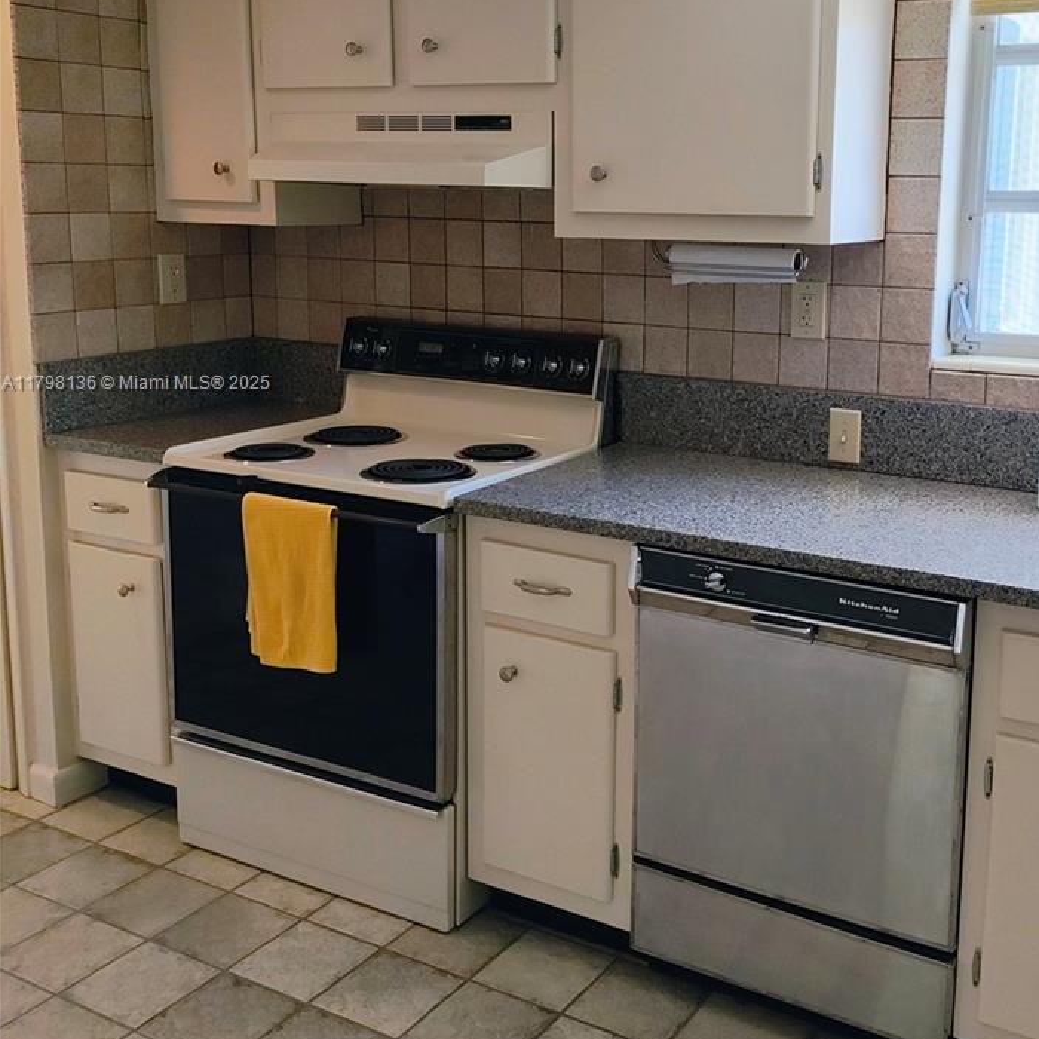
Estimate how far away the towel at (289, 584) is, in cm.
255.4
